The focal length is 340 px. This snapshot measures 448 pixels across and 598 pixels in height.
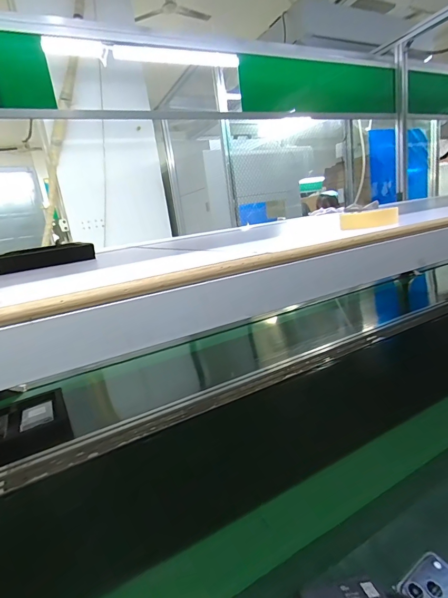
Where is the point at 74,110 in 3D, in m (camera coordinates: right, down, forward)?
(-0.987, -1.245, 2.227)

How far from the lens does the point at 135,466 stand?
75.9 centimetres

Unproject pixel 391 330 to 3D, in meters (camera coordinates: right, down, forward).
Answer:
(0.605, 0.115, 1.215)

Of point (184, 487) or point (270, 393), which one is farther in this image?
point (270, 393)

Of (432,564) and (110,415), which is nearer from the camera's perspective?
(432,564)

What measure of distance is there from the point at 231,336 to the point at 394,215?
1.539m

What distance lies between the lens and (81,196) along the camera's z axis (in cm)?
238.3

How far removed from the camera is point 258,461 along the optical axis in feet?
2.559

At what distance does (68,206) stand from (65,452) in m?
2.039

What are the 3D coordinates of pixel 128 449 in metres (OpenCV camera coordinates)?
(-0.215, 0.338, 0.760)

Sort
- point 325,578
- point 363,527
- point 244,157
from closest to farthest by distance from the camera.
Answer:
point 325,578, point 363,527, point 244,157

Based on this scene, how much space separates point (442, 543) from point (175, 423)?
0.535 m

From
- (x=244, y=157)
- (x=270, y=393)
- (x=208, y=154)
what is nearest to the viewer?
(x=270, y=393)

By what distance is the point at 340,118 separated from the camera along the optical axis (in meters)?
2.011

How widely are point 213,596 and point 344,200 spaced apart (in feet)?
7.266

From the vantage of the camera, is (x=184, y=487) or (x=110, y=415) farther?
(x=110, y=415)

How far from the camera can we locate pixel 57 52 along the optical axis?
6.550 ft

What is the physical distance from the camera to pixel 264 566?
1.616 feet

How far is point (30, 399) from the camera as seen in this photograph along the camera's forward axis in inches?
38.48

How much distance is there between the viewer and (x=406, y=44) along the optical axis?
4.709 feet

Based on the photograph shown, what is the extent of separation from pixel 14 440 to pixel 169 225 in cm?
197.3

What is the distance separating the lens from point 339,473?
2.066 ft

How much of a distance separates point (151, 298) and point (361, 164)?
2.027m
